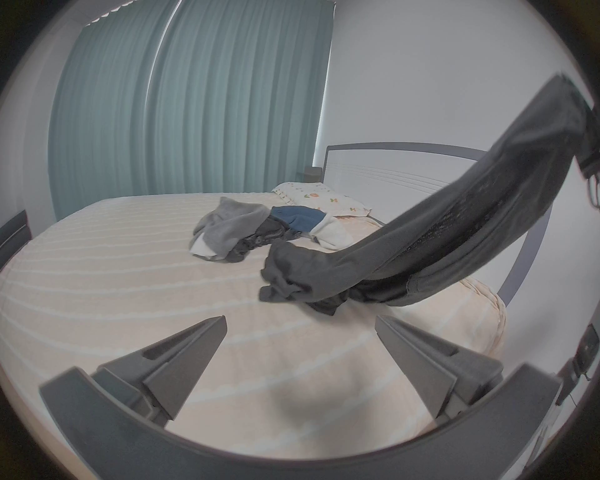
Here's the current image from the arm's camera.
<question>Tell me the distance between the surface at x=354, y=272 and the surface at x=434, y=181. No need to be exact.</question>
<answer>66 cm</answer>
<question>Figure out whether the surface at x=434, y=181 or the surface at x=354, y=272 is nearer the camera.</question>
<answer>The nearer one is the surface at x=354, y=272.</answer>
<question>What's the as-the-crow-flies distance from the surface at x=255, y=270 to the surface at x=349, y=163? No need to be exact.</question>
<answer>About 100 cm.</answer>
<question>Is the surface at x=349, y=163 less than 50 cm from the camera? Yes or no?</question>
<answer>No.</answer>
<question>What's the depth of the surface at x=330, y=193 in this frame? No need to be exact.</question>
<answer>The surface at x=330, y=193 sits about 92 cm away.</answer>
